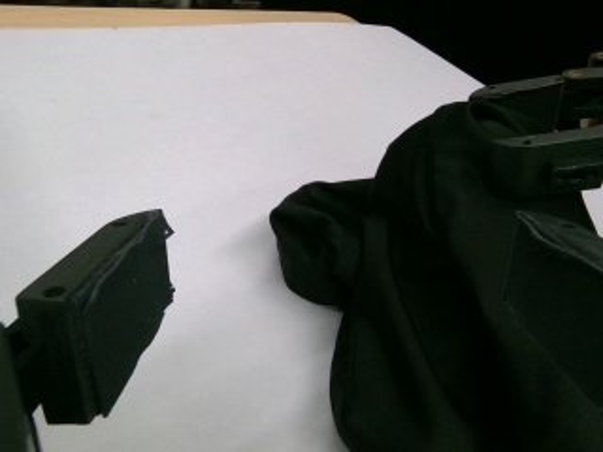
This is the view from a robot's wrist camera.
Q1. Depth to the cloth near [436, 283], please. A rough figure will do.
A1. The depth is 0.17 meters.

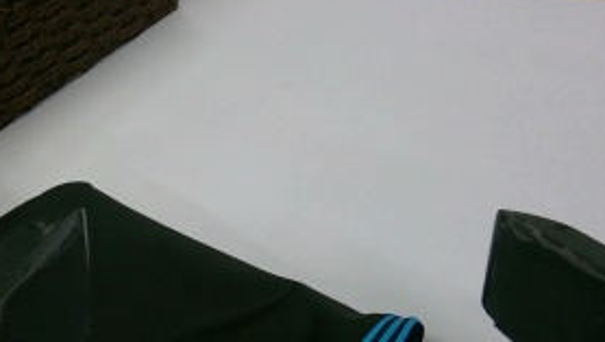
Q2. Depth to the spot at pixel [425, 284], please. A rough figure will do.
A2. The depth is 0.20 meters.

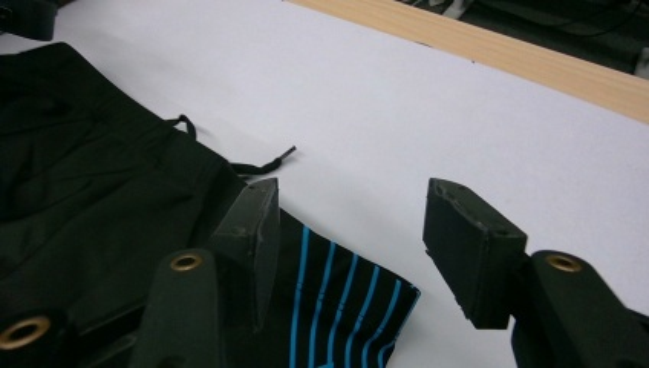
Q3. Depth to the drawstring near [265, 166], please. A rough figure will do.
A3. The depth is 0.22 meters.

